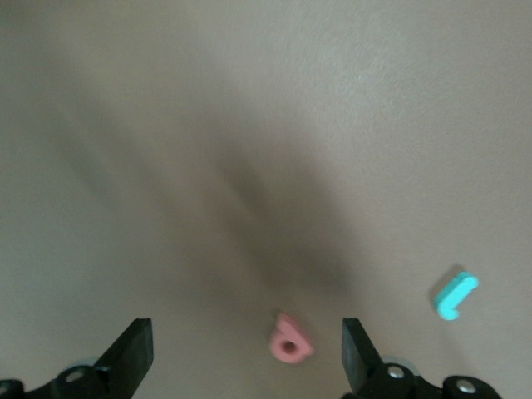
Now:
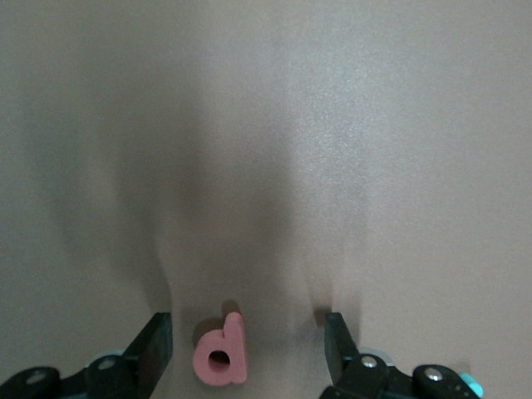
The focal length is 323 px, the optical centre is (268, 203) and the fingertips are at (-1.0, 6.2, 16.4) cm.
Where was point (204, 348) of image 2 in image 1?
[274, 341]
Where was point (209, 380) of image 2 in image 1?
[287, 360]
